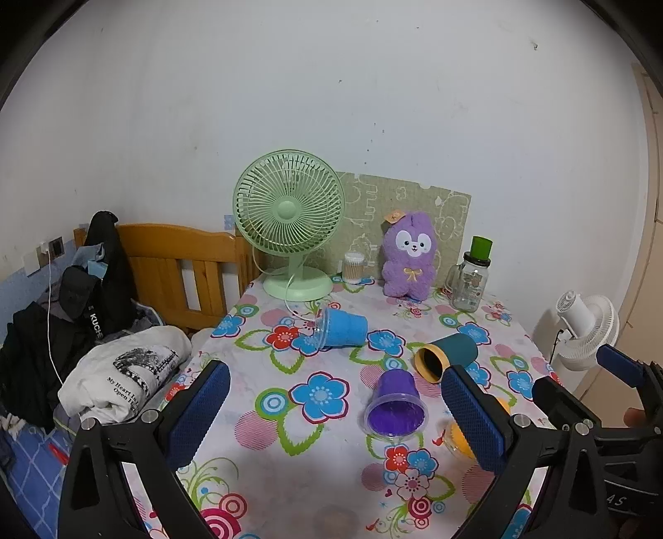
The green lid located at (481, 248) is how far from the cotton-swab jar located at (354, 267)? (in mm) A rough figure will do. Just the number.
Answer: 329
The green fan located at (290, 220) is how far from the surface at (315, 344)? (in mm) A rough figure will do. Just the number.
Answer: 231
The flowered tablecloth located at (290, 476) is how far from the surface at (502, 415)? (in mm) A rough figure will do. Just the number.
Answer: 249
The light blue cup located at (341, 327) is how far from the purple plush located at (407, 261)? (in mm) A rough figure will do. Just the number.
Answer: 280
